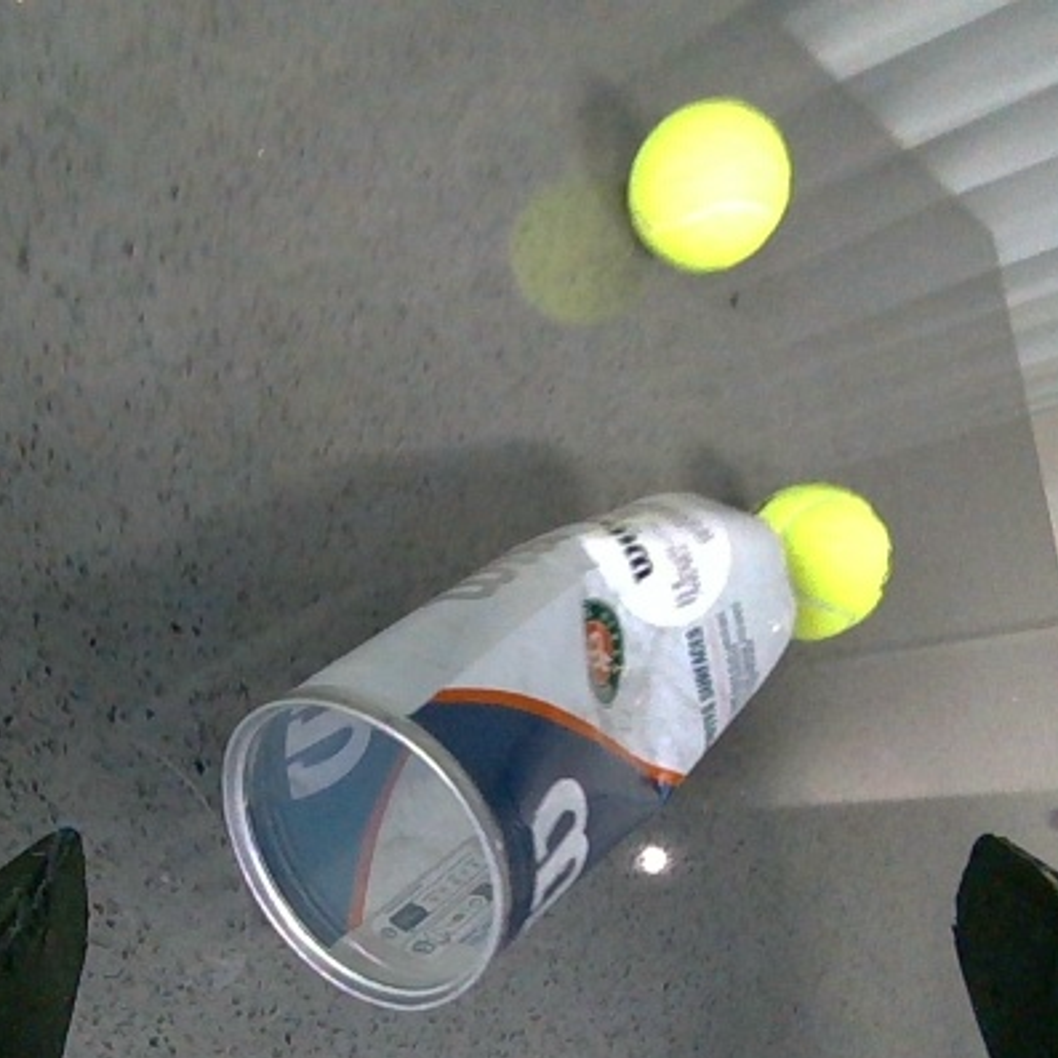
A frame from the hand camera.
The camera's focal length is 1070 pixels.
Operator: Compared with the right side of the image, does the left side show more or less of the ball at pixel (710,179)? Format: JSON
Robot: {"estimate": "less"}
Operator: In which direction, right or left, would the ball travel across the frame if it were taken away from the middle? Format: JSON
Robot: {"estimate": "right"}
